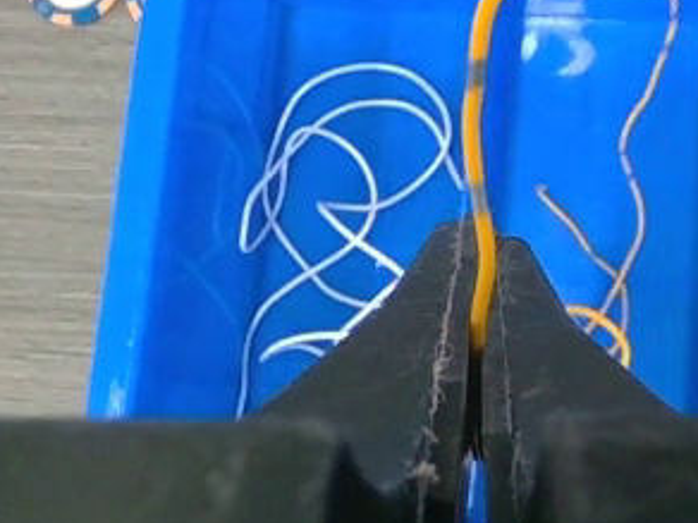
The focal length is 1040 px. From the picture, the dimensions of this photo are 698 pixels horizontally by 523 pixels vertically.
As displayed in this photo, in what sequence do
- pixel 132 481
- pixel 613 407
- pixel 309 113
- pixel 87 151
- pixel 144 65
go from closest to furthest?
pixel 132 481 < pixel 613 407 < pixel 144 65 < pixel 309 113 < pixel 87 151

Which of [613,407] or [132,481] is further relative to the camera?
[613,407]

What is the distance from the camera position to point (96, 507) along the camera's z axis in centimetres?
3.5

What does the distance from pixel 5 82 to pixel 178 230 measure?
13.8 centimetres

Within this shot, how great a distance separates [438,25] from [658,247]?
107 mm

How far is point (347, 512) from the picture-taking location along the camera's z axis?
4.3 cm

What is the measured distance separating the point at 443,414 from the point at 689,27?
0.925 feet

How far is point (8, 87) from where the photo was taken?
1.310 feet

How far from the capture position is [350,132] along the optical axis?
0.358 m

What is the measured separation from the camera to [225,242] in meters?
0.335

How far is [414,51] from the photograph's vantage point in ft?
1.164

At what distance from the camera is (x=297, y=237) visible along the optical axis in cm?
36.0

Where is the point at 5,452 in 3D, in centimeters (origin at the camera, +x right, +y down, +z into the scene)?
(-1.1, 0.6, 3.7)

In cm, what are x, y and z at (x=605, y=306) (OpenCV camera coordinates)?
(8.4, 1.5, 33.2)

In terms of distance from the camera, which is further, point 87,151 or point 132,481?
point 87,151

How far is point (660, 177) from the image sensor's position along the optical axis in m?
0.332

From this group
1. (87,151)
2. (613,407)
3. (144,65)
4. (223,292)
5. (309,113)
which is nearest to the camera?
(613,407)

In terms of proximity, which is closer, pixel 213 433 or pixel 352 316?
pixel 213 433

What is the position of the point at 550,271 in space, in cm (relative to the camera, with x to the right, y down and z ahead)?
(6.7, 0.3, 33.8)

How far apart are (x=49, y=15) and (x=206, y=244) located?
132 millimetres

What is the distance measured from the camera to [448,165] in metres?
0.347

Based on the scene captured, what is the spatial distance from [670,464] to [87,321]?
1.197ft
